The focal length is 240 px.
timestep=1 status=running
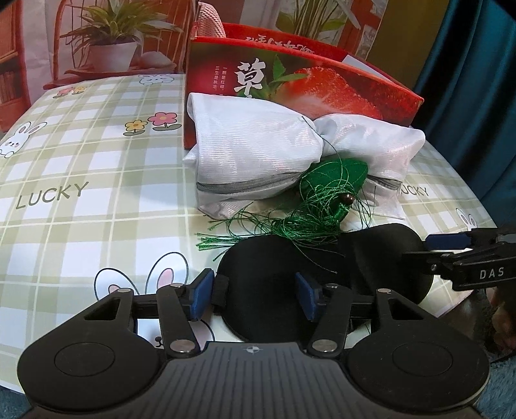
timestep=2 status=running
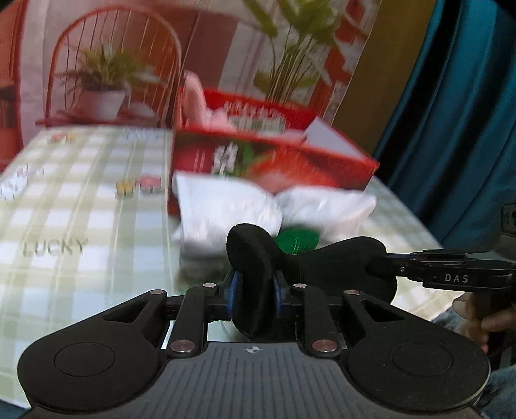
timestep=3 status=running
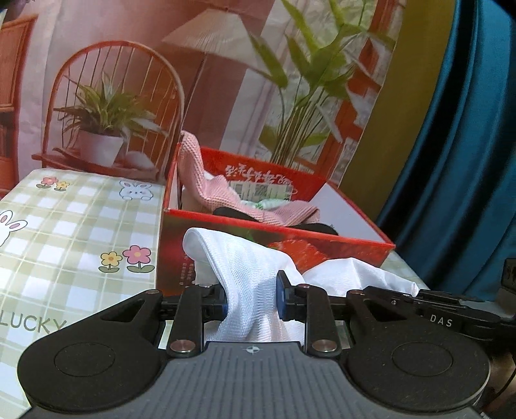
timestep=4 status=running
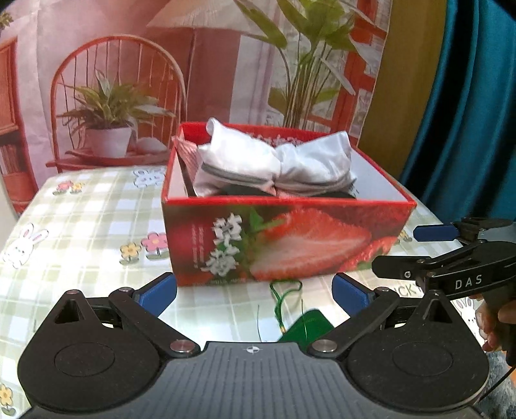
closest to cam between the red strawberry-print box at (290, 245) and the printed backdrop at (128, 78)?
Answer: the red strawberry-print box
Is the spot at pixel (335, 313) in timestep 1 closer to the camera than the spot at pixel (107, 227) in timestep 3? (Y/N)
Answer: Y
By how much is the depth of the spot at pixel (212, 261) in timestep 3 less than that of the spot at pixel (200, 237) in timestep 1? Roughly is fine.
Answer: 5 cm
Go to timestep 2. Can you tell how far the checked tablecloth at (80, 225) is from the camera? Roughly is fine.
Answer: 24 cm
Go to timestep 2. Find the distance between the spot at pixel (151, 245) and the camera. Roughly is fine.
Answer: 26 cm
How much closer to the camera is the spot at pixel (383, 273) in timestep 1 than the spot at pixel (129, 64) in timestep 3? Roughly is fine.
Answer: 28 cm
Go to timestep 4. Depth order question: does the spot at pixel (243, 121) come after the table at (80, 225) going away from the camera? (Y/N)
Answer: Y
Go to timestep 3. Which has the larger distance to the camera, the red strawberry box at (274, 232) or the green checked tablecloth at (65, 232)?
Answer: the green checked tablecloth
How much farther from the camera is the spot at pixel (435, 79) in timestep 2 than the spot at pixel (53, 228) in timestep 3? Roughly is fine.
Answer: 28 cm
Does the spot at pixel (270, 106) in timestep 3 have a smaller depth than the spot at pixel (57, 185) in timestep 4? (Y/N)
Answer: N
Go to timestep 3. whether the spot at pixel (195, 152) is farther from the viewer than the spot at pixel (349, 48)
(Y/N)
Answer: N
